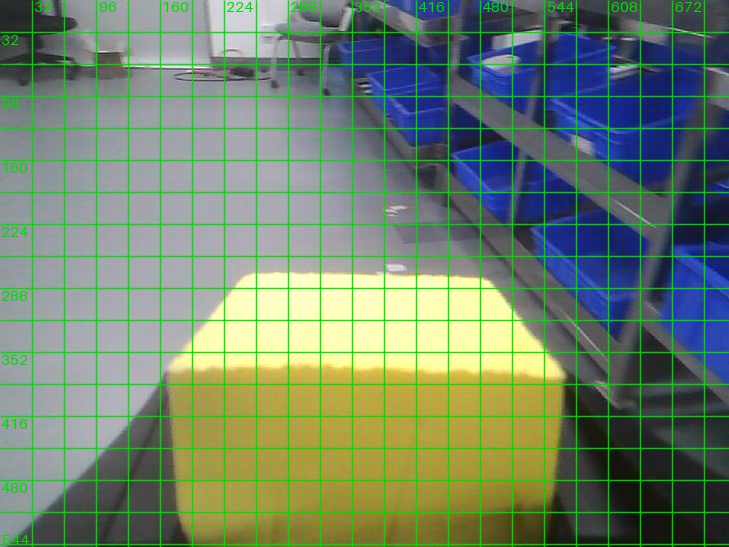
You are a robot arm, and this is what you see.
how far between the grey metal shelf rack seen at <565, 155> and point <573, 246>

Close to 37 cm.

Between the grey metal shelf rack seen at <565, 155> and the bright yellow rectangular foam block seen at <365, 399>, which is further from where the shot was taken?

Farther: the grey metal shelf rack

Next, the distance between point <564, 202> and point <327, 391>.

Roughly 218 cm.

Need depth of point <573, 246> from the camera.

Estimated at 185 cm.

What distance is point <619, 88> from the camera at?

The depth is 168 cm.

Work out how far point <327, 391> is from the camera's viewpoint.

7 cm from the camera.

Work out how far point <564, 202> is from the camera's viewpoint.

211 cm from the camera.

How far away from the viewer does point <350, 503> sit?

About 8 cm.

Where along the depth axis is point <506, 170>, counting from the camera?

It's 243 cm away.

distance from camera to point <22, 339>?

I'd say 166 cm.

